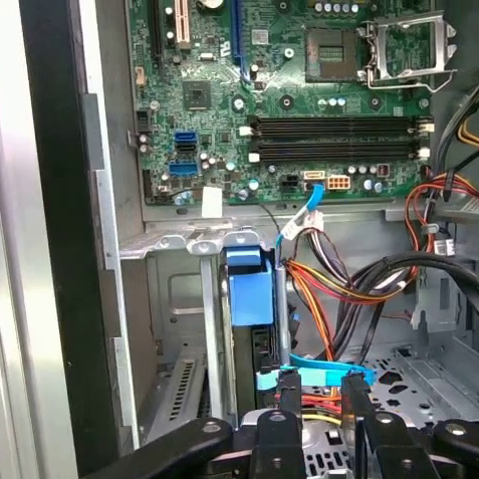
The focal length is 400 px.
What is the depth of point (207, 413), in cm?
26.4
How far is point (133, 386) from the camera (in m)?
0.192
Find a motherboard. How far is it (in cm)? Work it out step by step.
Location: (257, 107)
Edges: (135, 103), (428, 98)
Span in the image = √((428 - 135)² + (103 - 98)²) = 293 px
Actual span ≈ 24.8 cm
Depth = focal length × actual span / span in the image = 400 × 24.8 / 293 = 33.9 cm
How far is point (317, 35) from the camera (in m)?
0.329
